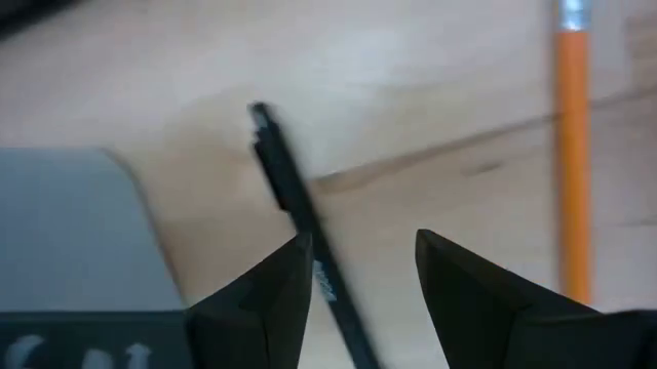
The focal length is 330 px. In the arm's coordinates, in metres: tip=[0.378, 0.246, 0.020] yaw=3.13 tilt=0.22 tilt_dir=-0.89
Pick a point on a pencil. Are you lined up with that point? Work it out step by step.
Pencil: pixel (573, 154)
Where the gripper would land: (366, 225)
Error right in the image ≈ 0.069 m
Error up in the image ≈ 0.030 m
Image right, in the arm's axes = (cos(yaw), sin(yaw)) = (cos(3.13), sin(3.13)) = (-1.000, 0.012)
Image up, in the arm's axes = (-sin(yaw), cos(yaw)) = (-0.012, -1.000)
Move = error right * image right + error up * image up = 0.069 * (-1.000, 0.012) + 0.030 * (-0.012, -1.000) = (-0.069, -0.029) m
New position = tip + move = (0.378, 0.246) + (-0.069, -0.029) = (0.309, 0.217) m
Distance to move = sqrt((-0.069)^2 + (-0.029)^2) = 0.075 m
Lined up (within 0.02 m)? 0.075 >= 0.02, so no
